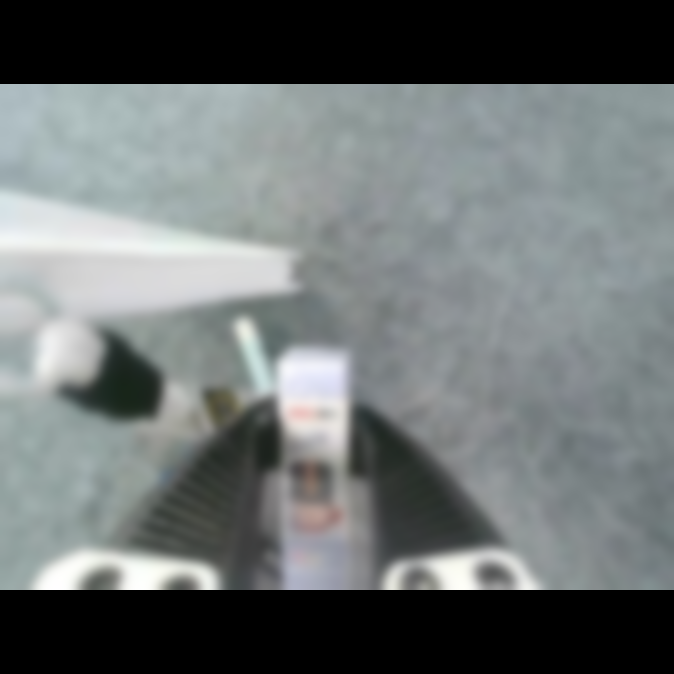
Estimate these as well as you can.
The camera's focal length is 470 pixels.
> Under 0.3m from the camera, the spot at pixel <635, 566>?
yes
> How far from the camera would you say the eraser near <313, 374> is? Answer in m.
0.115m
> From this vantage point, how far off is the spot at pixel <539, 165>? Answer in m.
0.287m
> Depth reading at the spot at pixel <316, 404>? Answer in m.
0.117m
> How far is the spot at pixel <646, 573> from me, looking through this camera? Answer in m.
0.233m
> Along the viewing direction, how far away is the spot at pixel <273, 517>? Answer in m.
0.255m
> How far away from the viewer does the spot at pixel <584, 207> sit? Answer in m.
0.279m
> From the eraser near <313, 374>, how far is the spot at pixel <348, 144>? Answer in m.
0.228m
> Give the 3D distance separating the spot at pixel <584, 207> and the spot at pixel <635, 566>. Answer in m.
0.195m
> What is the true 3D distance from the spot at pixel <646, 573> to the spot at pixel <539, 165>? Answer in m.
0.229m
